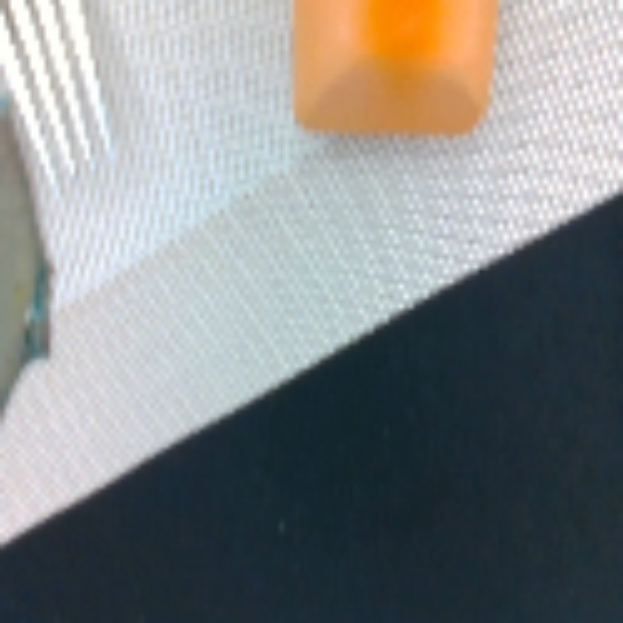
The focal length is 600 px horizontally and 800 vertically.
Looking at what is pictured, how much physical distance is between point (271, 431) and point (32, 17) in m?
0.11

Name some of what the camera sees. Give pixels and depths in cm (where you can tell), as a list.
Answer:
- woven mat [216, 296]: 17.0 cm
- orange block [391, 57]

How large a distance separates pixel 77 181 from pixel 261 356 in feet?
0.20

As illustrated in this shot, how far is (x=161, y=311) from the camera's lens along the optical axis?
0.567 ft

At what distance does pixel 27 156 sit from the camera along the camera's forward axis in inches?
6.54

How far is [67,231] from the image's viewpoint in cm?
17.2

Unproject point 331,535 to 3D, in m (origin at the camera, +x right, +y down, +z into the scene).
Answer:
(0.006, 0.054, 0.195)

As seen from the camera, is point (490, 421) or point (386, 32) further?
point (490, 421)

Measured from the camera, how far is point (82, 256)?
17.4cm

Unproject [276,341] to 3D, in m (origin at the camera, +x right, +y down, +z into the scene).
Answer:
(-0.010, 0.006, 0.172)

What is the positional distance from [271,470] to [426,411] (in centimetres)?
5.0

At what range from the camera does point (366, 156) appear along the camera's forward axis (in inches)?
6.21

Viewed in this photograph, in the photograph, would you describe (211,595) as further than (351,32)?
Yes

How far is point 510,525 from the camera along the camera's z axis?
0.621 ft

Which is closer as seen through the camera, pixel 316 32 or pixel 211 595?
pixel 316 32

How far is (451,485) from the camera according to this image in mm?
187

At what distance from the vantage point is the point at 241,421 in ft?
0.61

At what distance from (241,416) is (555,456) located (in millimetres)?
94
